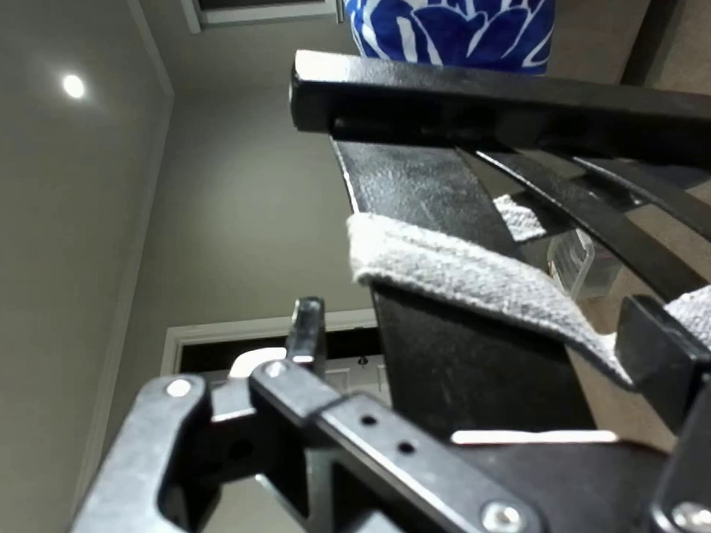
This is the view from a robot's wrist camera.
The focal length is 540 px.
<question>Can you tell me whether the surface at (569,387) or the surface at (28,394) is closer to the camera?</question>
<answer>The surface at (569,387)</answer>
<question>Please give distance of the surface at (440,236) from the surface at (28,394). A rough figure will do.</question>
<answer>293 centimetres</answer>
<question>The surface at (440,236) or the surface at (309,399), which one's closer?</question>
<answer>The surface at (309,399)</answer>
